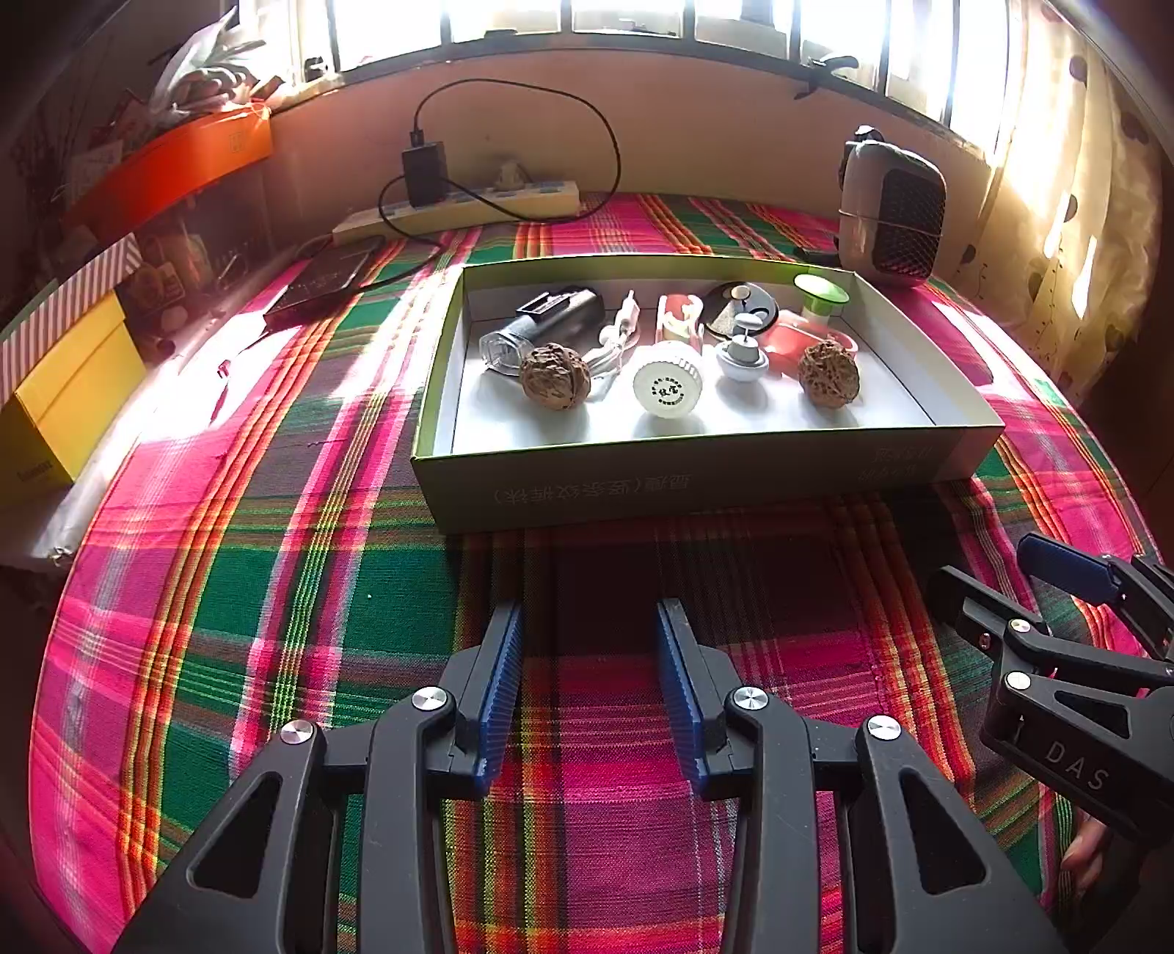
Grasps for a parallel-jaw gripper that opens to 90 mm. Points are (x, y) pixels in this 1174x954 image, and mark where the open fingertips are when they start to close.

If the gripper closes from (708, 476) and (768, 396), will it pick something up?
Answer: No

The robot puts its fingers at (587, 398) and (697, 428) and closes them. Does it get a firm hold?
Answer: No

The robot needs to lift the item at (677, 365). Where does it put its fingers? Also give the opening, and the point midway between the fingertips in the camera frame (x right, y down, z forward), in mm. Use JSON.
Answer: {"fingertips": [[617, 382], [723, 406]], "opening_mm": 46, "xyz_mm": [35, -44, 185]}

